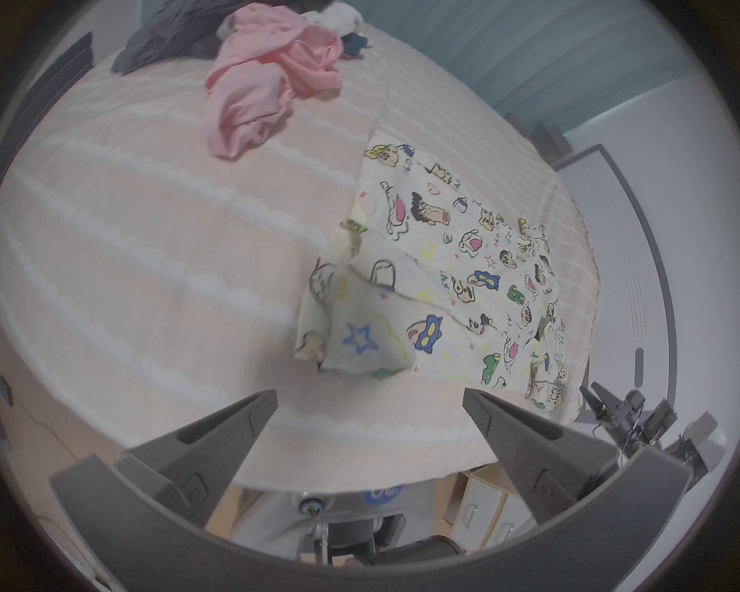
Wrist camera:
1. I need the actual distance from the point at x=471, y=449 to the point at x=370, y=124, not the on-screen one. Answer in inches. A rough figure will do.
19
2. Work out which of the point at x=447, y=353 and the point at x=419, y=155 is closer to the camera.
point at x=447, y=353
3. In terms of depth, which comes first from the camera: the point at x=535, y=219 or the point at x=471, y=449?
point at x=471, y=449
